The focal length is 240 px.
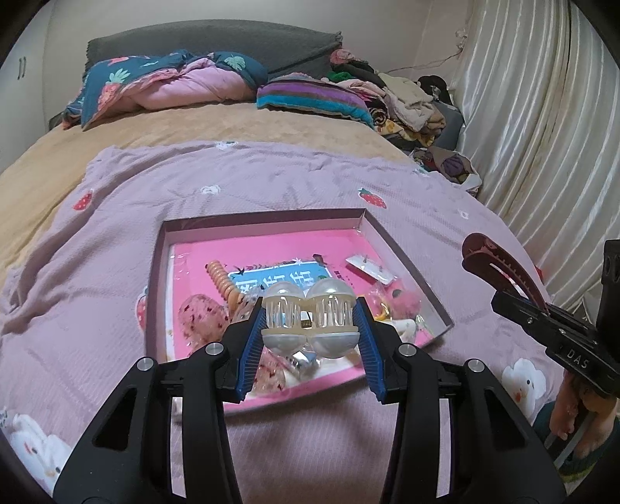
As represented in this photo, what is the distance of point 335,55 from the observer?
1.48m

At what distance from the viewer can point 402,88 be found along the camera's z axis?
1.48 m

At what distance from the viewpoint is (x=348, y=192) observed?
0.47m

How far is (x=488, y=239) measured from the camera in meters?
0.14

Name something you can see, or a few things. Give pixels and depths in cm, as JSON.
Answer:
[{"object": "pink tray", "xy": [348, 243], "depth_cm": 35.8}]

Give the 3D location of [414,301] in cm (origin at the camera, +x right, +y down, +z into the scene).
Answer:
(12.0, 6.3, 25.1)

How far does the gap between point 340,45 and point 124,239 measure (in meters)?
2.15

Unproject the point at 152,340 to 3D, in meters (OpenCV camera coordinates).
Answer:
(-0.136, 0.081, 0.163)

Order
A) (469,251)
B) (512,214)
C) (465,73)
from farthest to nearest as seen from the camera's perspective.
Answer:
(465,73), (512,214), (469,251)

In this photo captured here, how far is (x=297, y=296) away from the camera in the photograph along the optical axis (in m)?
0.10

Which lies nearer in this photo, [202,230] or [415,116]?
[202,230]

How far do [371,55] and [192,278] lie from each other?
7.752 ft

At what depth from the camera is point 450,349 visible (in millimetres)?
241

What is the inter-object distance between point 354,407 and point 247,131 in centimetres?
74.8

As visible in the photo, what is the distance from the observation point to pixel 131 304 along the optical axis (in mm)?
201

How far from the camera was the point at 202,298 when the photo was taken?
7.51 inches

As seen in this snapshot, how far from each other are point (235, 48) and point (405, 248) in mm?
1916

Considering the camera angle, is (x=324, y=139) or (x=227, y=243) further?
(x=324, y=139)
